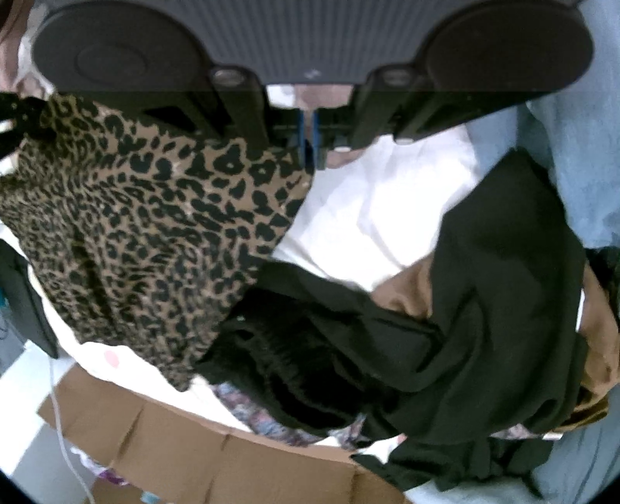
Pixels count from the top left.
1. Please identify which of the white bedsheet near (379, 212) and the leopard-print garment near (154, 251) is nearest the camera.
the white bedsheet
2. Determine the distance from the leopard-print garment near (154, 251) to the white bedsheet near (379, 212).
about 24.5 centimetres
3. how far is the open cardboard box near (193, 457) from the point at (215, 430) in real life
about 9.2 centimetres
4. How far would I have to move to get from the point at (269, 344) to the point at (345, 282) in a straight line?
about 9.4 centimetres
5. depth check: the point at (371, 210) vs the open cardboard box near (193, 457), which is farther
the open cardboard box near (193, 457)
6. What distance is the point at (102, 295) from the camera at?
about 32.5 centimetres
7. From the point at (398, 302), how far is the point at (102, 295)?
about 39.5 centimetres
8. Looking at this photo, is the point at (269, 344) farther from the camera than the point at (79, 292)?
no
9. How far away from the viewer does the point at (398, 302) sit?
about 25.1 centimetres
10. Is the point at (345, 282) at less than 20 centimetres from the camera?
no
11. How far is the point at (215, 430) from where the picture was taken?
about 51.1 centimetres
